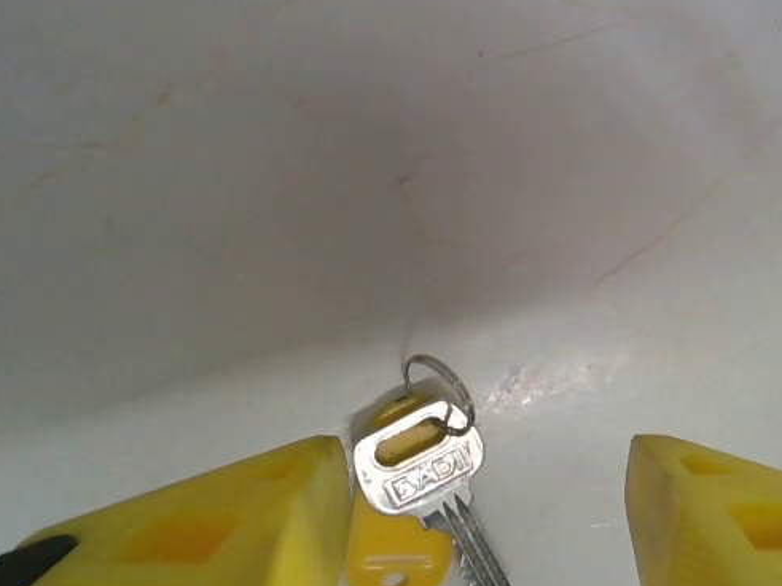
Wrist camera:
I need to line up with the yellow-tagged key at [397, 561]. How far sideways? (in meters) Answer in JSON. Use signs: + is right. Answer: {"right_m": -0.018}
How much reach is still needed along the approach axis to get level with the yellow-tagged key at [397, 561]? (in meters) Answer in JSON. Answer: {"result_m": 0.018}
gripper cam: up or down to line up with the yellow-tagged key at [397, 561]? Answer in JSON. Answer: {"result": "down"}
